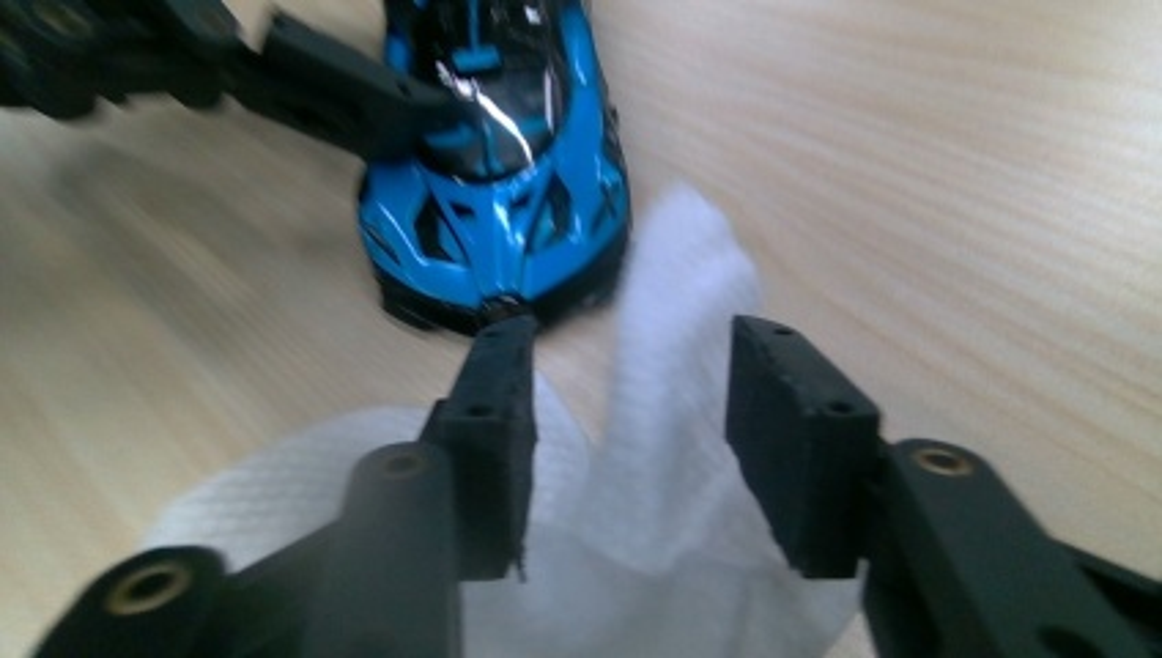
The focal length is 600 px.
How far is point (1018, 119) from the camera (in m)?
0.169
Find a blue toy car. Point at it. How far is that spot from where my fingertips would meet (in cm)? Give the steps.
Where the fingertips would meet: pixel (627, 363), depth ~ 11.2 cm
Blue toy car: pixel (494, 217), depth ~ 14.1 cm
Ahead = object depth - fingertip depth = 14.1 - 11.2 = 2.9 cm
Right of the fingertips ~ -2.9 cm
Down from the fingertips ~ -3.2 cm
Distance = sqrt(ahead**2 + right**2 + down**2) = sqrt(2.9**2 + (-2.9)**2 + (-3.2)**2) = 5.2 cm
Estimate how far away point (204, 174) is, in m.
0.188
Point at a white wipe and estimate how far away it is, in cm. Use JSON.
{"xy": [659, 577], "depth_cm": 11.8}
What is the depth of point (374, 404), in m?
0.143
